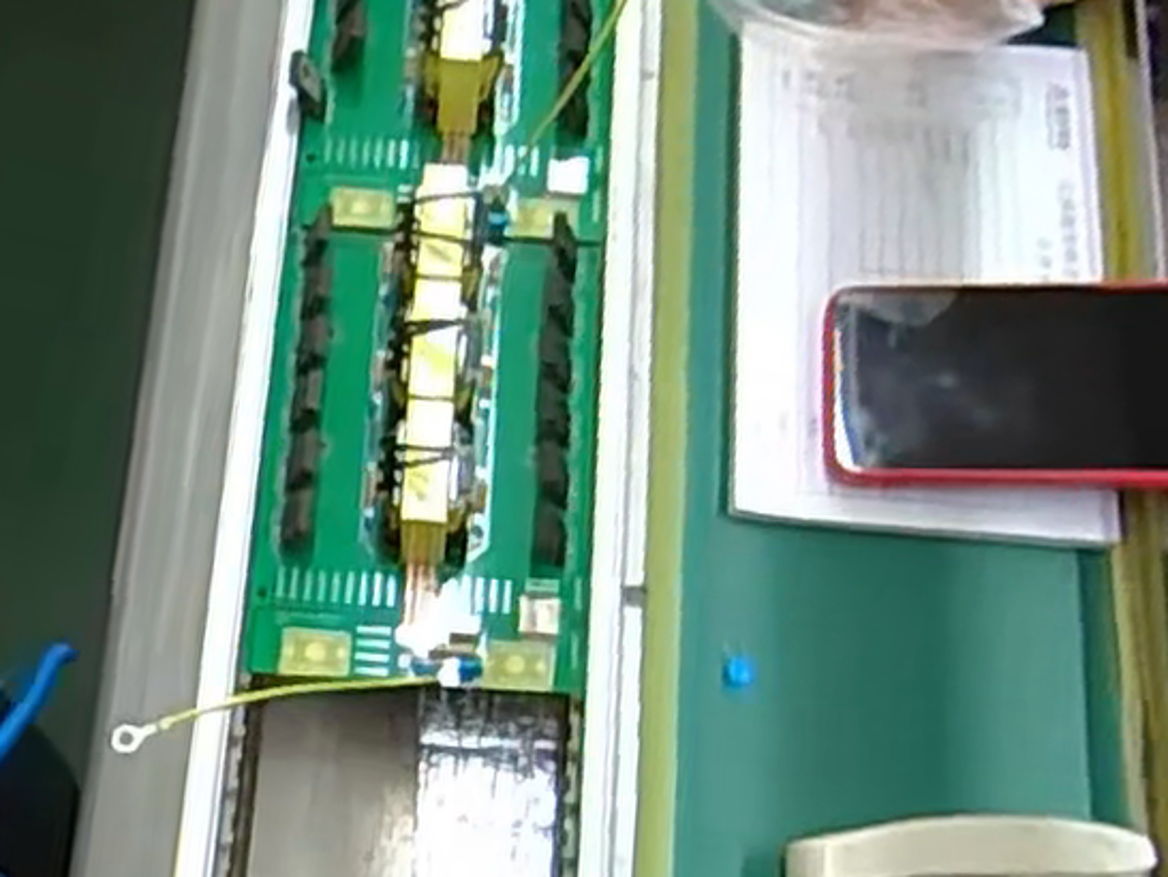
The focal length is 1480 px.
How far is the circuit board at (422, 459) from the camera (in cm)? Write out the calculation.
Opposite edges: (442, 167), (415, 678)
Real span ~ 18.5 cm
Span in pixels = sqrt((442 - 415)**2 + (678 - 167)**2) = 512 px
Distance = focal length * real span / span in pixels = 1480 * 18.5 / 512 = 53.5 cm
